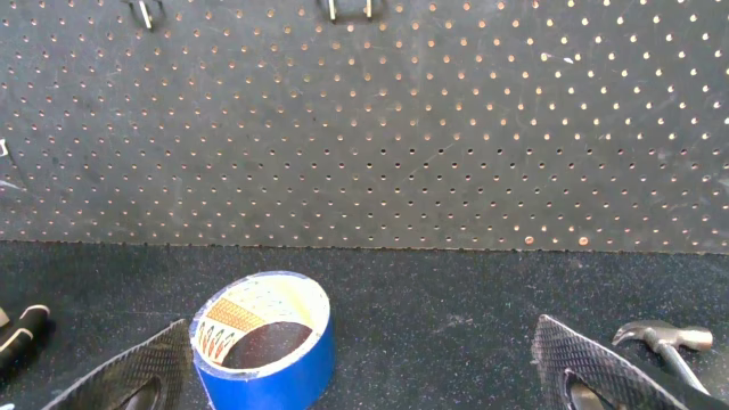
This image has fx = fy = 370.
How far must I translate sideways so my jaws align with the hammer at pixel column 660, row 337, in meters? right: 0.208
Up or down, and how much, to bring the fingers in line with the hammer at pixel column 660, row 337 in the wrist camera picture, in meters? down: 0.131
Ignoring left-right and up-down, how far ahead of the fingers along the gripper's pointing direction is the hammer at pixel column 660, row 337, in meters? 0.118
